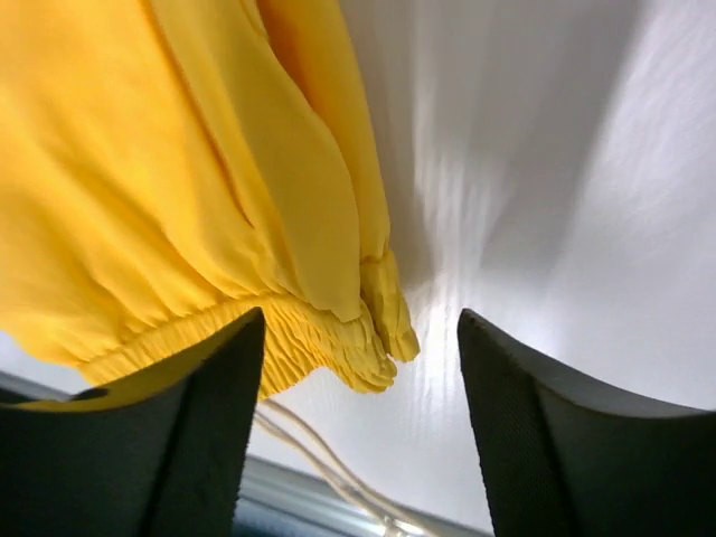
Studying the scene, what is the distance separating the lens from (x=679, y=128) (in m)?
0.129

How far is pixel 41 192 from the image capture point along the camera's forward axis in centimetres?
20.6

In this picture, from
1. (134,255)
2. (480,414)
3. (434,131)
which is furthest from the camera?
(134,255)

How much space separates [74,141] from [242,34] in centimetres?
10.5

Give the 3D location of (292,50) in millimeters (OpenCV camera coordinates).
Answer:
(-20, -64, 131)

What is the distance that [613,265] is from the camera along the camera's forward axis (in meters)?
0.160

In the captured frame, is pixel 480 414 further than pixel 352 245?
No

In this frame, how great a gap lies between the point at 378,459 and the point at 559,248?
212 millimetres

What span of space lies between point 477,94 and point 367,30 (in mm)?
42

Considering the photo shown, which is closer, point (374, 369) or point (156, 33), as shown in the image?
point (156, 33)

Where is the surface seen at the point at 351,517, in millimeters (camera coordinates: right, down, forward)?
(-6, 225, 376)

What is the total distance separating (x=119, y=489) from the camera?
0.205 feet

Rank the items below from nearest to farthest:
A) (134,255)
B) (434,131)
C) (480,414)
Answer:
(480,414) → (434,131) → (134,255)

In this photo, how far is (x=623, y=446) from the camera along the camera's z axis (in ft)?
0.178

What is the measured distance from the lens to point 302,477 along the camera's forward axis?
362 millimetres

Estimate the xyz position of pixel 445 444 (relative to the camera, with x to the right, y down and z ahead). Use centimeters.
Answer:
(5.4, 11.3, 26.7)

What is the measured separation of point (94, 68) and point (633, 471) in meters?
0.196

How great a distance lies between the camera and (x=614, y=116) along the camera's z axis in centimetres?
13.3

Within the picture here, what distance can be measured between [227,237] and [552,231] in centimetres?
12.5

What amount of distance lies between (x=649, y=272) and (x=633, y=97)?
65 millimetres

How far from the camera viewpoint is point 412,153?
0.531 feet

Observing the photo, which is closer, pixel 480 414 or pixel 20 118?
pixel 480 414

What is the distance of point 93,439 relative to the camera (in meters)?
0.057
